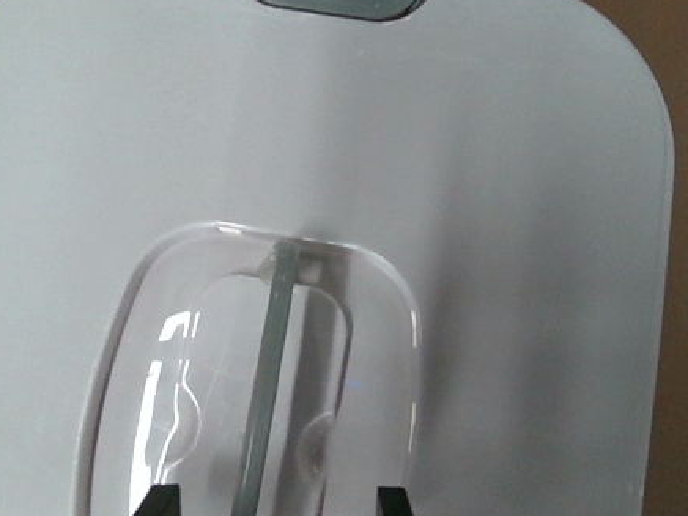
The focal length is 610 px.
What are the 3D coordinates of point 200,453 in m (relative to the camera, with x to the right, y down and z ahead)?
(-0.043, 0.059, 0.177)

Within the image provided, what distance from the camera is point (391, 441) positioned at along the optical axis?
0.587 ft

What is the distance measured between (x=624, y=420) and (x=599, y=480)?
0.019 m

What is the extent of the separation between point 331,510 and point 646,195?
0.444 ft

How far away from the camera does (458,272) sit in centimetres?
18.7

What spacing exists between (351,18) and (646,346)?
137 mm

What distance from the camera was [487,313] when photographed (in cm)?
18.5

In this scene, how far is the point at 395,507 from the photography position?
0.467 ft

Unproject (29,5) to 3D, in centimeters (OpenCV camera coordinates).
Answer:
(-10.5, -8.4, 20.1)

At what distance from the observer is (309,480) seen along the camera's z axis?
0.175 meters

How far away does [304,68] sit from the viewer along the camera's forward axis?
0.198 m

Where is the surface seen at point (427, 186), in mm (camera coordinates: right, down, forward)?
(26, -22, 191)

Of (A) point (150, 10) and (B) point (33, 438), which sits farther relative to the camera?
(A) point (150, 10)

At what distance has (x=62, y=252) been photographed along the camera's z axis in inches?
7.37

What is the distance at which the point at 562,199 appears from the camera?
0.629 feet

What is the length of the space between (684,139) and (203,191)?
24.8 cm

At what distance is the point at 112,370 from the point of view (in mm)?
182

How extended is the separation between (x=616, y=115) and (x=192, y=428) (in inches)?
6.41

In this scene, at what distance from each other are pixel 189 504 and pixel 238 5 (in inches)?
6.22

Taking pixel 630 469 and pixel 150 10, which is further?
pixel 150 10
